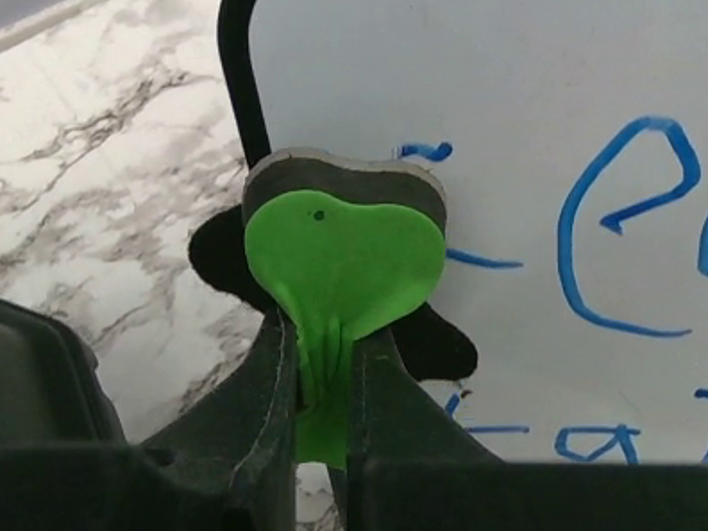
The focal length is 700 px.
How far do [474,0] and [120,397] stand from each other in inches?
11.05

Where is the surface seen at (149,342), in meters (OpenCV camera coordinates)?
(-0.101, 0.038, 0.349)

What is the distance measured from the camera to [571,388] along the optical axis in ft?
0.617

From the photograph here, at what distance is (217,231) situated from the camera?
0.131 metres

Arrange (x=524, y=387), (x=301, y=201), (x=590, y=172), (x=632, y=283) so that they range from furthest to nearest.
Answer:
(x=524, y=387), (x=632, y=283), (x=590, y=172), (x=301, y=201)

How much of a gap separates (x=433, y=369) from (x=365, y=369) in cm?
4.2

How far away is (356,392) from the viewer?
0.346 ft

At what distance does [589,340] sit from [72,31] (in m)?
0.364

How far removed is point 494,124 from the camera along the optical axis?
0.430 ft

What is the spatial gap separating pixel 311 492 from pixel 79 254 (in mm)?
169

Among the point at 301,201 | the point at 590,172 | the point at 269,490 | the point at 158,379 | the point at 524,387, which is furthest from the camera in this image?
the point at 158,379

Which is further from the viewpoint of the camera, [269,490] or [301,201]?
[301,201]

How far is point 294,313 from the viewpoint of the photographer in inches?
4.97

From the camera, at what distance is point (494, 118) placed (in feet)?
0.427

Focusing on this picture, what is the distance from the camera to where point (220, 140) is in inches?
15.39

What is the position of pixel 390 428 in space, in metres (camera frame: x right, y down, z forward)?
(0.005, 0.021, 0.090)

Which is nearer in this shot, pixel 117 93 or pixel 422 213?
pixel 422 213

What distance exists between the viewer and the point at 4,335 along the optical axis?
0.680ft

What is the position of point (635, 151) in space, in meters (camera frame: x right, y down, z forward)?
(0.055, -0.023, 0.136)

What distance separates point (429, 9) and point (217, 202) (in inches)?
10.80

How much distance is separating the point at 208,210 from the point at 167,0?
14.5 centimetres

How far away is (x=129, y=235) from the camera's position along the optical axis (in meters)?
0.368

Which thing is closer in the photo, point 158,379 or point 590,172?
point 590,172
